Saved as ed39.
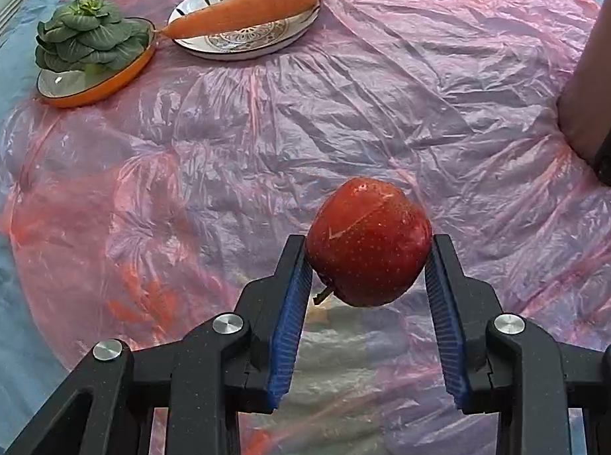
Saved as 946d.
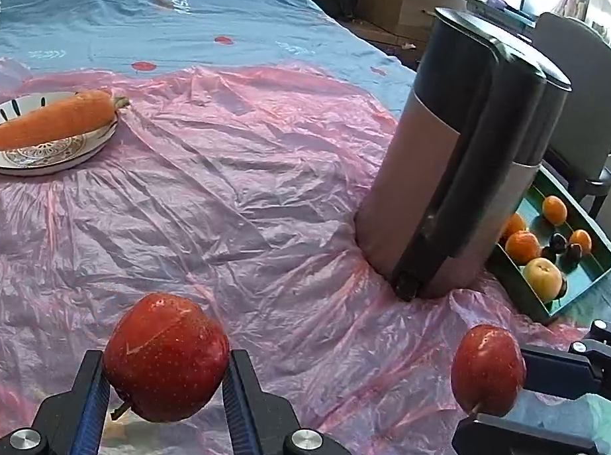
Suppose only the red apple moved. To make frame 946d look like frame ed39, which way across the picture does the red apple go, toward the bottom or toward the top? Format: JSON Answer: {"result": "toward the top"}
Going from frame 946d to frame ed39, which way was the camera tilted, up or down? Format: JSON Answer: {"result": "down"}
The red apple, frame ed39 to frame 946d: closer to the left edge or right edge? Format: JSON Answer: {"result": "left edge"}
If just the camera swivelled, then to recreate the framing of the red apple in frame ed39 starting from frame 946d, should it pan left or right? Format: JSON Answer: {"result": "left"}
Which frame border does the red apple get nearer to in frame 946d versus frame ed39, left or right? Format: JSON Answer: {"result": "left"}
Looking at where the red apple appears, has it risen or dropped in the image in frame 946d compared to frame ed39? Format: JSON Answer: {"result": "dropped"}
